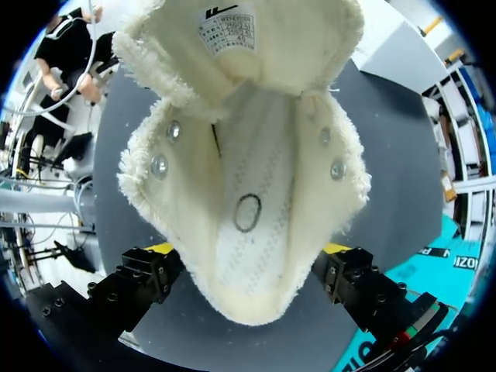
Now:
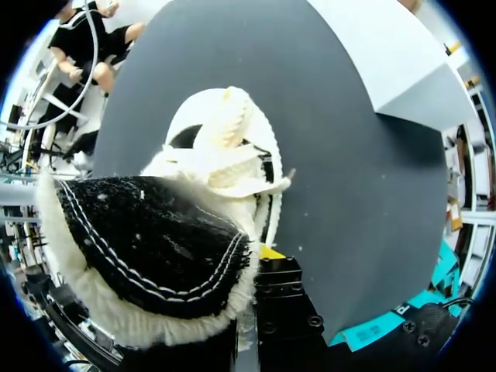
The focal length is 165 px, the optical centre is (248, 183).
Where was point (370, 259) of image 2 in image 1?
[386, 188]
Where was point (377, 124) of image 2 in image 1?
[362, 79]
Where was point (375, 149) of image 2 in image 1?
[364, 96]
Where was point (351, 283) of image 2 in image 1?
[377, 213]
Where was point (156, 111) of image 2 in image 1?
hidden
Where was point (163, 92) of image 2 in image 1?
hidden
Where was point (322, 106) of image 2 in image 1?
hidden
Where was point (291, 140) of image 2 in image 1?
hidden
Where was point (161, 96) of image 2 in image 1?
hidden
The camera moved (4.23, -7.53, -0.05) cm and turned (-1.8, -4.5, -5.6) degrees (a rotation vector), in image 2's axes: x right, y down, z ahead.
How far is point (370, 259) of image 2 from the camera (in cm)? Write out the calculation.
Same point in image 1: (386, 188)
Lens distortion: too large to triangulate
Estimated depth ≈ 14.8 cm
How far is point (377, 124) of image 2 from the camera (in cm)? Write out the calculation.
Same point in image 1: (362, 79)
Lens distortion: too large to triangulate
Estimated depth ≈ 15.8 cm
